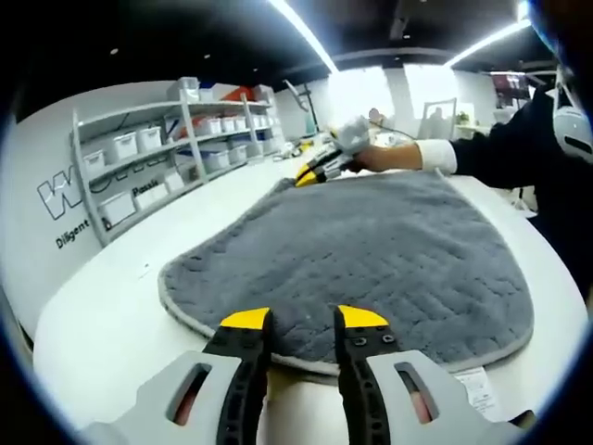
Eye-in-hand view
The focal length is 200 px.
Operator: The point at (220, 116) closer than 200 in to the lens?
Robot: Yes.
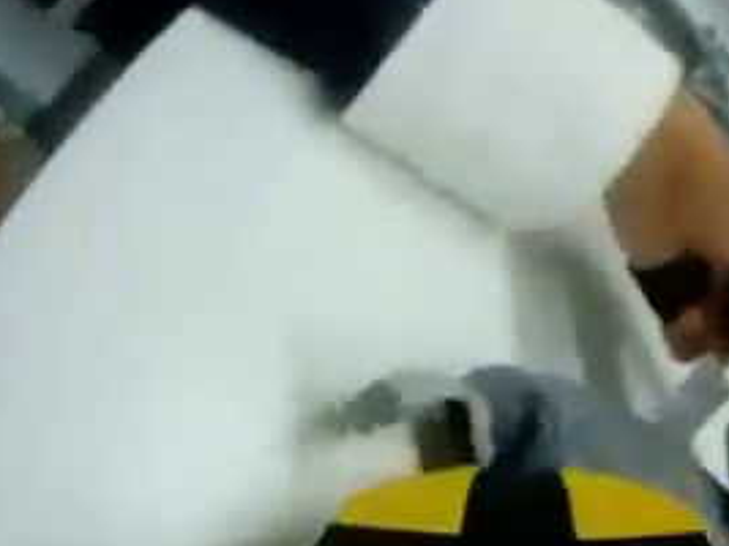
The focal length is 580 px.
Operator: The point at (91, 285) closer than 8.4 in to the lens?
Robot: Yes.
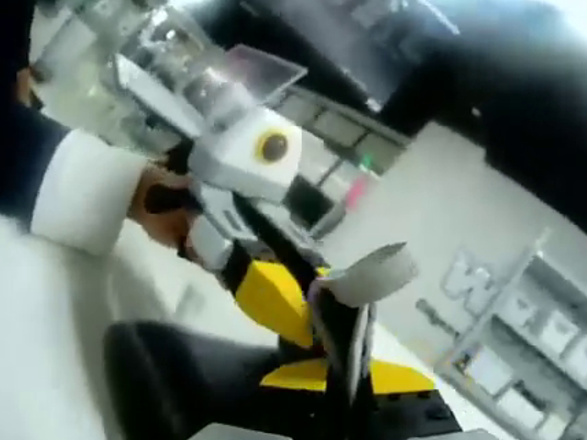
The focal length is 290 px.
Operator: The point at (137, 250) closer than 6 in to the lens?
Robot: No.
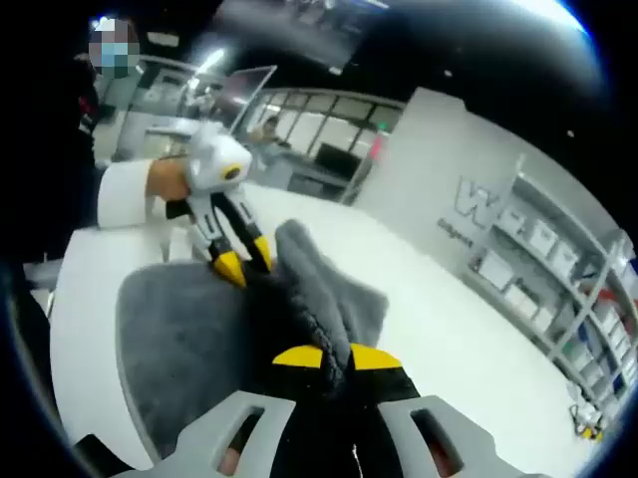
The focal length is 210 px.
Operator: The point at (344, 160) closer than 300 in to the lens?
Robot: Yes.
